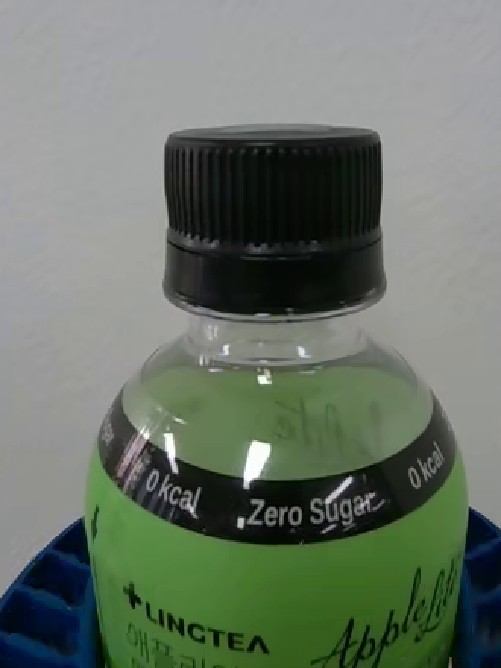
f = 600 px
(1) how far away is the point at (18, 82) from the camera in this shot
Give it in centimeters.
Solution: I'd say 18.7 centimeters.
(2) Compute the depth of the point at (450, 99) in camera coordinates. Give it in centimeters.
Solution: The camera is 16.1 centimeters from the point at (450, 99).
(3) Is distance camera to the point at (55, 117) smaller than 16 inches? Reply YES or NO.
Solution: YES
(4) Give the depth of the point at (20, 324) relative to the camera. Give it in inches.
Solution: It's 8.7 inches away.
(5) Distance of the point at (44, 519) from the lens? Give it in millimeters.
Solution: 256 millimeters, roughly.
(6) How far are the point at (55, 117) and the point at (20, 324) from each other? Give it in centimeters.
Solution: About 7.6 centimeters apart.
